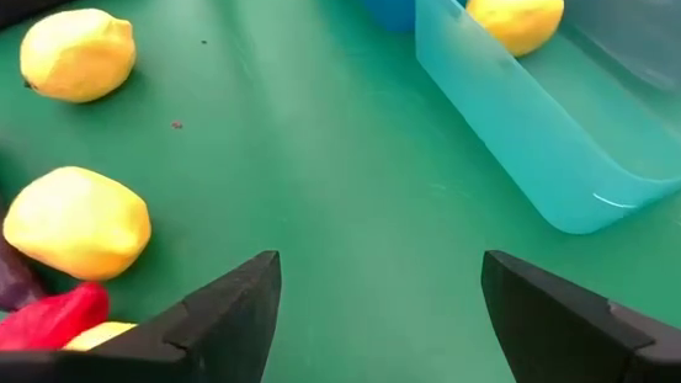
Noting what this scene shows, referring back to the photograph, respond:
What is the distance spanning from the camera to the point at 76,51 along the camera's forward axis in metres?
0.248

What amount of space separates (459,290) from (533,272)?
0.434ft

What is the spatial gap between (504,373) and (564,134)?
0.119 m

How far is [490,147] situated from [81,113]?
0.934ft

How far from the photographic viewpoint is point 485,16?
0.897ft

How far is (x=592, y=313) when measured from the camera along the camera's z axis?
0.068m

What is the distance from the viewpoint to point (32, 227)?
185 mm

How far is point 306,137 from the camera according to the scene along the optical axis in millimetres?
271

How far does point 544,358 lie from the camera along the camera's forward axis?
8.0 centimetres

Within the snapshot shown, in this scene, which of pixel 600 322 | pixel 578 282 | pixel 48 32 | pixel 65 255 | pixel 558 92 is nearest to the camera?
pixel 600 322

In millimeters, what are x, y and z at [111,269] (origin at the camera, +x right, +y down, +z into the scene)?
(-114, 39, 199)

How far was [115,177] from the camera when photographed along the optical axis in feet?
0.851

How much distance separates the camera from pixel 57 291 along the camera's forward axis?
0.215 m

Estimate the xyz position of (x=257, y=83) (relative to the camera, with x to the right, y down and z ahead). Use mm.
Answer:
(-61, -80, 298)

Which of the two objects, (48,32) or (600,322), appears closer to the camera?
(600,322)

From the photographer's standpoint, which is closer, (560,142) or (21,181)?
(560,142)

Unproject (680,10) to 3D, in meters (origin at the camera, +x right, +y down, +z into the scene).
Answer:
(0.201, -0.107, 0.236)

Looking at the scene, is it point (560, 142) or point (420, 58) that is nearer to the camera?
point (560, 142)

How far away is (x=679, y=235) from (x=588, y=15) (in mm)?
166

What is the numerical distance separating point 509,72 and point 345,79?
0.409 feet

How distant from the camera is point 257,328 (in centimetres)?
8.6

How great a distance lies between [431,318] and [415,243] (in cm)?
4.3

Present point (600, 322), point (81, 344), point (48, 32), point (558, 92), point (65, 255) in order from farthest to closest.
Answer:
point (558, 92) > point (48, 32) > point (65, 255) > point (81, 344) > point (600, 322)
